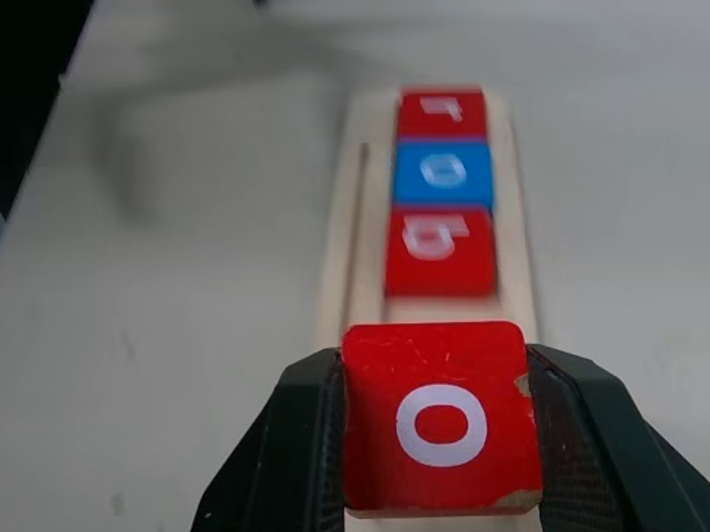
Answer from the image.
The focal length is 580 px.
- Can you estimate how far the red tile located at (441, 430) is from the blue block located at (435, 174)?
Options: 0.19 m | 0.12 m
- 0.12 m
- gripper aperture needed for the blue block located at (435, 174)?
Options: 0.06 m | 0.03 m | 0.11 m | 0.19 m
- 0.03 m
